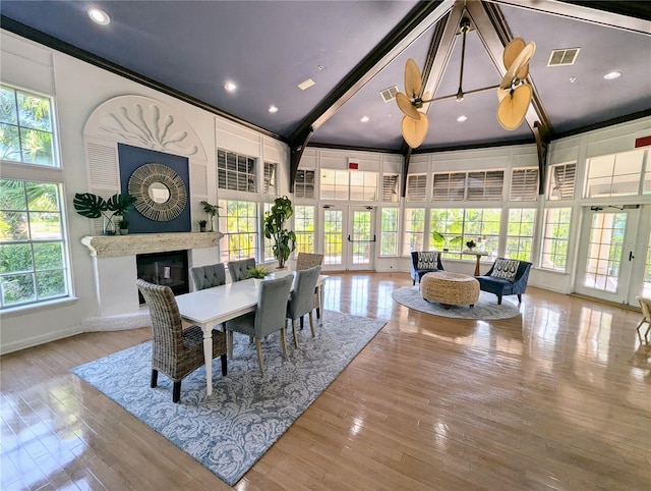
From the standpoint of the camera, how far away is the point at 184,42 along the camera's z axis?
335cm

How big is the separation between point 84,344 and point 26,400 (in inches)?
41.6

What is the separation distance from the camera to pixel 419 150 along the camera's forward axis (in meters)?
7.33

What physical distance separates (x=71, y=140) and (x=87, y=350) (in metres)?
2.55

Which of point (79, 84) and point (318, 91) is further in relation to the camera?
point (318, 91)

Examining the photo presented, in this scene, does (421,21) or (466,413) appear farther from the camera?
(421,21)

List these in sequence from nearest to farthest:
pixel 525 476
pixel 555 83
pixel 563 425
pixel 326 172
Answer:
1. pixel 525 476
2. pixel 563 425
3. pixel 555 83
4. pixel 326 172

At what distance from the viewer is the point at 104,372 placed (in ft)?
8.61

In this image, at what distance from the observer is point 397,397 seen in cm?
235

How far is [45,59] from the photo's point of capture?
119 inches

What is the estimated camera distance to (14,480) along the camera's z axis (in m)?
1.56

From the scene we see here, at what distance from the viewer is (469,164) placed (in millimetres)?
6852

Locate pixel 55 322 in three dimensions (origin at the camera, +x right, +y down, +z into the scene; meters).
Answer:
(-3.33, 0.95, 3.26)

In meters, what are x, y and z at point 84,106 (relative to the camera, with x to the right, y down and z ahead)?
(-3.05, -1.76, 3.35)

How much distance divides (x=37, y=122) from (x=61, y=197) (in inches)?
33.7

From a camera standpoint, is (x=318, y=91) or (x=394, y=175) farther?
(x=394, y=175)

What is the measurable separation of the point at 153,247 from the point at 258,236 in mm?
2424

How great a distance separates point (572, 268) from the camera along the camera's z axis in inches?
224

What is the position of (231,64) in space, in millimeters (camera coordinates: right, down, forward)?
(-1364, -2618, 3830)

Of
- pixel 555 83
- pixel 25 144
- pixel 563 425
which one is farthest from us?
pixel 555 83

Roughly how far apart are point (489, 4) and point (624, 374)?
4.41 meters

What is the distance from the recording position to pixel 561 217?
19.3ft

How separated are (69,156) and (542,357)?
6.15m
